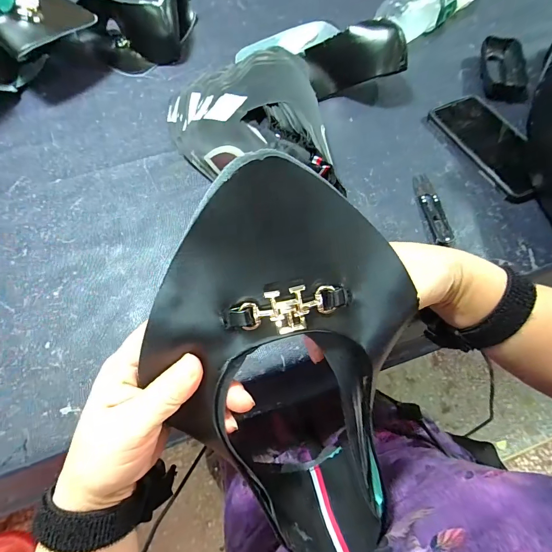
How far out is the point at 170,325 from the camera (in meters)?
0.175

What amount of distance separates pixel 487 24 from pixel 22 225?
750 millimetres

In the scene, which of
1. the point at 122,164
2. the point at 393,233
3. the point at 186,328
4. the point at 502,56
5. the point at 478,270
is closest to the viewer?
the point at 186,328

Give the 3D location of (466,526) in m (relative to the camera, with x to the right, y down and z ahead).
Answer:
(0.113, 0.149, 0.204)

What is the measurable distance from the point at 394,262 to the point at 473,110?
0.379 meters

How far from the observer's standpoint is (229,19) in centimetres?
57.1

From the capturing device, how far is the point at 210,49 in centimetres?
53.7

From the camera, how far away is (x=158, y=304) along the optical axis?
0.169 metres

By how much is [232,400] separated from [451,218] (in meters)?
0.322

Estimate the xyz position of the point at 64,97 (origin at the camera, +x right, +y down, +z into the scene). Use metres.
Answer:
(-0.302, -0.255, 0.491)

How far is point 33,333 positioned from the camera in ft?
1.101

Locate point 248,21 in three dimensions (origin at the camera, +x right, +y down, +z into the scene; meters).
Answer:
(-0.046, -0.421, 0.570)

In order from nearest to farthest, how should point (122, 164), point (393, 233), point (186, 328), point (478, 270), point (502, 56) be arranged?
point (186, 328)
point (478, 270)
point (393, 233)
point (122, 164)
point (502, 56)

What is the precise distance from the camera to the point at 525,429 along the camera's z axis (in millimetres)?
935

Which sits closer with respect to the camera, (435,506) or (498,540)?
(498,540)

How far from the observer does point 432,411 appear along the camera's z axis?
3.109ft

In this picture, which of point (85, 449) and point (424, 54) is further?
point (424, 54)

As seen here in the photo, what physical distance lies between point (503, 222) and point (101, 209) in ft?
1.495

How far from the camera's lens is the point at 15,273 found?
365 mm

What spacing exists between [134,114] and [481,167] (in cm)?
45.4

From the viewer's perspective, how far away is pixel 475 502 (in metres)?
0.216

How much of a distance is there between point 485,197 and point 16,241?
53.4cm

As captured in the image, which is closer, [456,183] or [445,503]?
[445,503]
